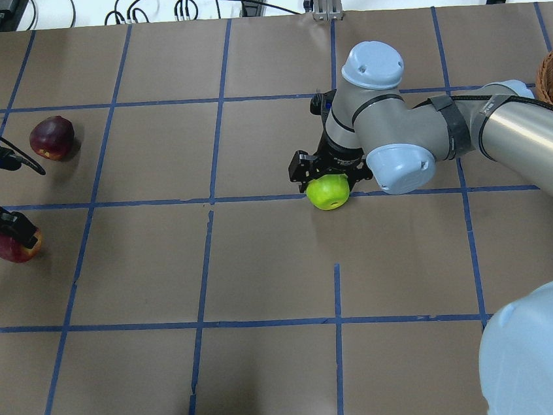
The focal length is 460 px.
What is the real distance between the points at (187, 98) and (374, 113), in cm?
57.0
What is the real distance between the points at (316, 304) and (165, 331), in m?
0.27
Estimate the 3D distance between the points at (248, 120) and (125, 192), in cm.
28.8
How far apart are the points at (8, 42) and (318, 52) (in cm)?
75.0
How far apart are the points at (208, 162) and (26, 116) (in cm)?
43.7
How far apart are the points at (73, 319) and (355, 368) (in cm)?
50.3
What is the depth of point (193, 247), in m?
0.86
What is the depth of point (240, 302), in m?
0.81
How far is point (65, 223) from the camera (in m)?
0.89
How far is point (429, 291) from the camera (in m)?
0.80
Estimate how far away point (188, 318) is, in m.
0.80
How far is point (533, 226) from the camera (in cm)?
83.6
